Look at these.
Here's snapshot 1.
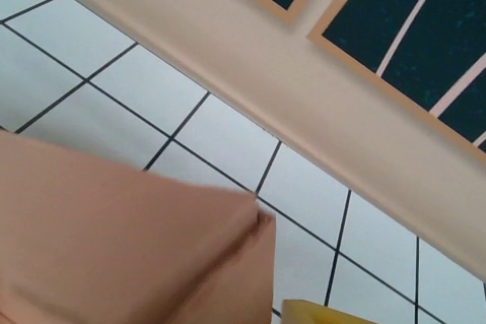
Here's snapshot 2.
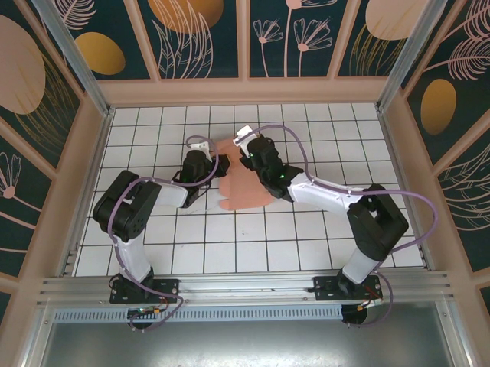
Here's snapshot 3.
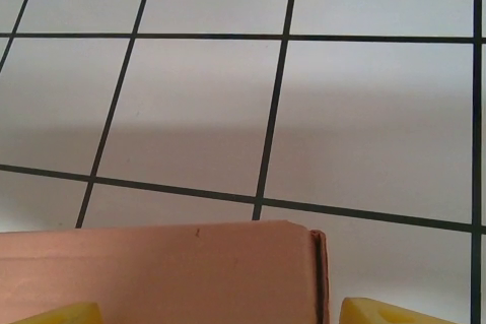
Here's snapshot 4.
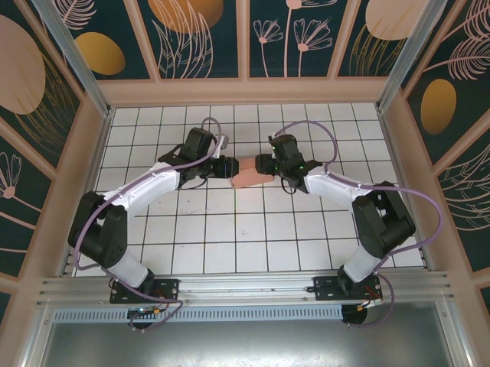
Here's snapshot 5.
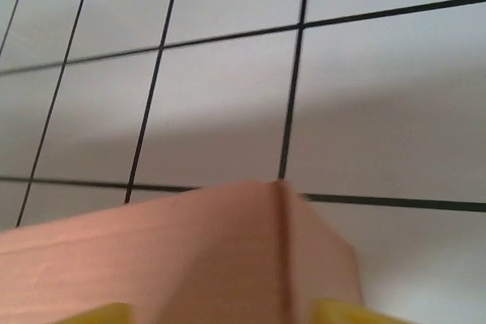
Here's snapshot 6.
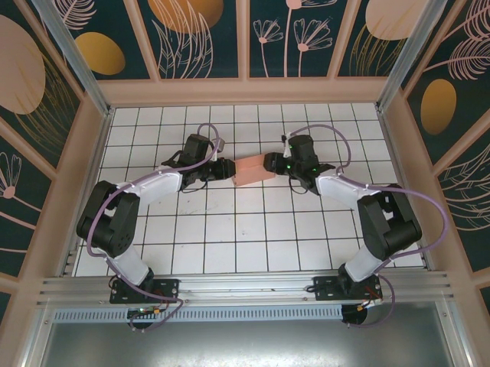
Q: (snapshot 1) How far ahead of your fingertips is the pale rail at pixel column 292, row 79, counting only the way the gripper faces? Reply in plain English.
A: Depth-wise, along the approach, the pale rail at pixel column 292, row 79 lies in front of the fingers by 38.3cm.
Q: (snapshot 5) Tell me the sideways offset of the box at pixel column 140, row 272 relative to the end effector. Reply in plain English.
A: To be in line with the box at pixel column 140, row 272, the fingertips should slide 2.1cm to the left.
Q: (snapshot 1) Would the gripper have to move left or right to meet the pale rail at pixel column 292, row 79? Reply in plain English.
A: Relative to the end effector, the pale rail at pixel column 292, row 79 falls on the right.
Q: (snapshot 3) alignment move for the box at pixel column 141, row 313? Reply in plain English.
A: Aligning the claw with the box at pixel column 141, row 313 in the tool frame takes 1.8cm to the left and 0.2cm up.
